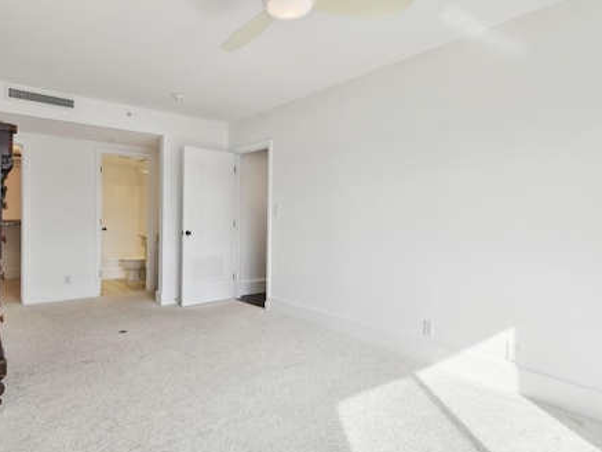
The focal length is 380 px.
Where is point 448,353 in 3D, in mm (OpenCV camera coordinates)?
(1070, 937, 2990)

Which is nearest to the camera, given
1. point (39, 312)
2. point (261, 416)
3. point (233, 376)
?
point (261, 416)

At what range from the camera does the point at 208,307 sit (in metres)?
4.53

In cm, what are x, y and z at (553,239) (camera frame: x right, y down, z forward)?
(152, 7, 251)

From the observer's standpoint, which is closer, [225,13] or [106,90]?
[225,13]

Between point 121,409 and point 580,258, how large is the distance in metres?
2.80

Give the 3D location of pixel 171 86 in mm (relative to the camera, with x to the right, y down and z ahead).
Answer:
(-1289, -1385, 3633)

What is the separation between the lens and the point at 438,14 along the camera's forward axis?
2501 millimetres

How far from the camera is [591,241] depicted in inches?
93.7

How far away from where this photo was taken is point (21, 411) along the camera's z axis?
2.06m

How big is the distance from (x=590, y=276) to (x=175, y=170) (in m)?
4.12

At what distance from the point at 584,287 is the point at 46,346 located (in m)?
3.88

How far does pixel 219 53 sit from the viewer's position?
295 centimetres

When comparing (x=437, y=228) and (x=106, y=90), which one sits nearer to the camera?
(x=437, y=228)

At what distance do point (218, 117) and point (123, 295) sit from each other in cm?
274

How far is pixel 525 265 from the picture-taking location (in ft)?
8.62

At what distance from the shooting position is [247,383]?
8.41ft

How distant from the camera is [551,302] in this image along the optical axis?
2.53 metres

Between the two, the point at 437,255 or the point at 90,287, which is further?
the point at 90,287

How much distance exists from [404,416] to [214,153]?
362cm

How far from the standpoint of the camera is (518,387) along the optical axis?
2.64 m

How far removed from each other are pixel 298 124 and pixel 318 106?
13.2 inches

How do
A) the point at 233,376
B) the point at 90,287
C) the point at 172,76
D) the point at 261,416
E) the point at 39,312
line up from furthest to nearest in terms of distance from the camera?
the point at 90,287
the point at 39,312
the point at 172,76
the point at 233,376
the point at 261,416
